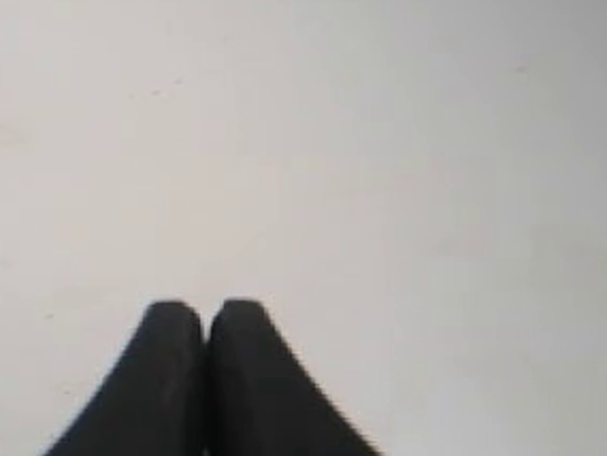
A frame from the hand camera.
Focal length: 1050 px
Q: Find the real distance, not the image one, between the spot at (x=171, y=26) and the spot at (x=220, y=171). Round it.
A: Approximately 0.13 metres.
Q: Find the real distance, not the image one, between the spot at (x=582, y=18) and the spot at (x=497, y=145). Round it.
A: Approximately 0.12 metres.
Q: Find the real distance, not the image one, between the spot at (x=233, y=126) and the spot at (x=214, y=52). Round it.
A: Approximately 0.07 metres.
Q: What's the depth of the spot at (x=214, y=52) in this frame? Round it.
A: It's 0.52 metres away.
